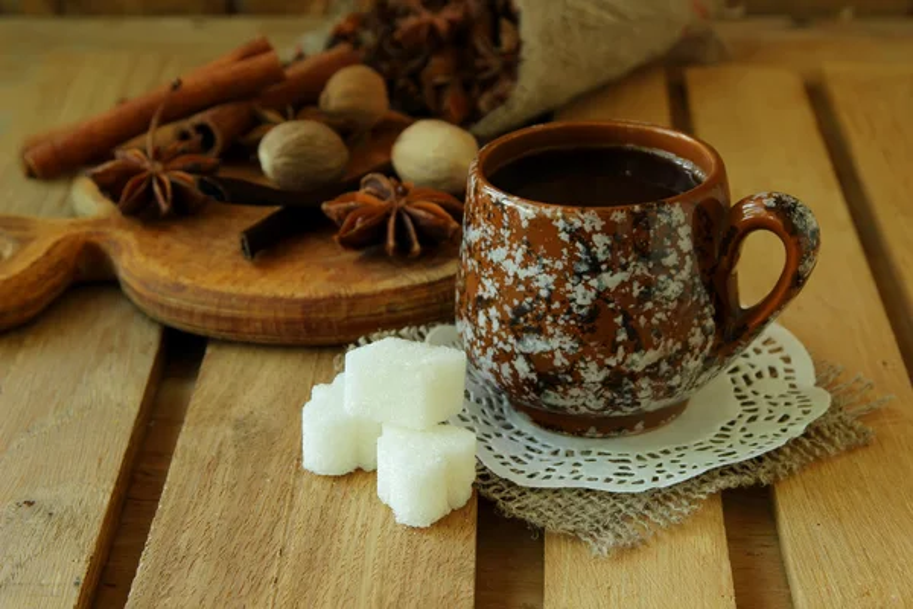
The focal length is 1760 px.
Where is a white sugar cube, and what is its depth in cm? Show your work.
Position in the image: (405, 382)
Edges: (346, 379), (464, 385)
Size in the image = √((464 - 346)² + (385 - 379)²) = 118 px
Physical size ≈ 2.7 cm
Distance = focal length · physical size / size in the image = 1760 · 2.7 / 118 = 40.3 cm
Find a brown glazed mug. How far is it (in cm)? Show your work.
Position in the image: (615, 283)
Edges: (457, 317), (816, 244)
Size in the image = √((816 - 457)² + (317 - 244)²) = 366 px
Physical size ≈ 8.3 cm
Distance = focal length · physical size / size in the image = 1760 · 8.3 / 366 = 39.9 cm
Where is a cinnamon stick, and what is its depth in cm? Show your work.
Position in the image: (142, 111)
Edges: (26, 163), (279, 60)
Size in the image = √((279 - 26)² + (163 - 60)²) = 273 px
Physical size ≈ 8.7 cm
Distance = focal length · physical size / size in the image = 1760 · 8.7 / 273 = 56.1 cm
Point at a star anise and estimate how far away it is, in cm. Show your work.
Position in the image: (394, 216)
Edges: (323, 210), (461, 218)
Size in the image = √((461 - 323)² + (218 - 210)²) = 138 px
Physical size ≈ 3.8 cm
Distance = focal length · physical size / size in the image = 1760 · 3.8 / 138 = 48.5 cm
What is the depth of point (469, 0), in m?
0.583
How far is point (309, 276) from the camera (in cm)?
48.0
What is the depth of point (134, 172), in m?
0.517
